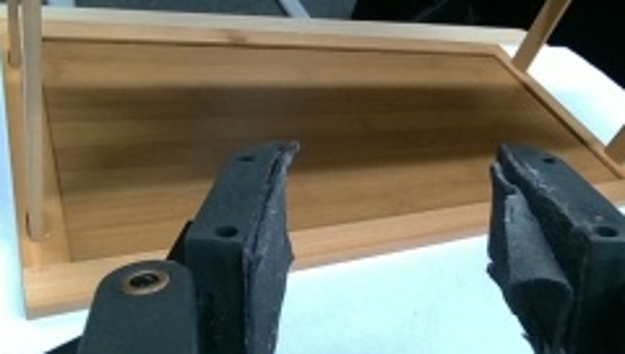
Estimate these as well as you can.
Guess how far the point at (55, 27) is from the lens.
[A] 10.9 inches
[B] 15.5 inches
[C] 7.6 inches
[B] 15.5 inches

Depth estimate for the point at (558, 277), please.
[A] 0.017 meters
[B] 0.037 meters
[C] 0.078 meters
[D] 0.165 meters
[C] 0.078 meters

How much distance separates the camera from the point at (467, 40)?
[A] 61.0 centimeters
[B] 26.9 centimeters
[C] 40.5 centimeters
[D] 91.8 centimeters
[A] 61.0 centimeters

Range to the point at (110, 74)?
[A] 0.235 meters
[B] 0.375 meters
[B] 0.375 meters

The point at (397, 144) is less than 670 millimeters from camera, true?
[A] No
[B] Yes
[B] Yes

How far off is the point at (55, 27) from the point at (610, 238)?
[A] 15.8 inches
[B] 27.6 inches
[A] 15.8 inches

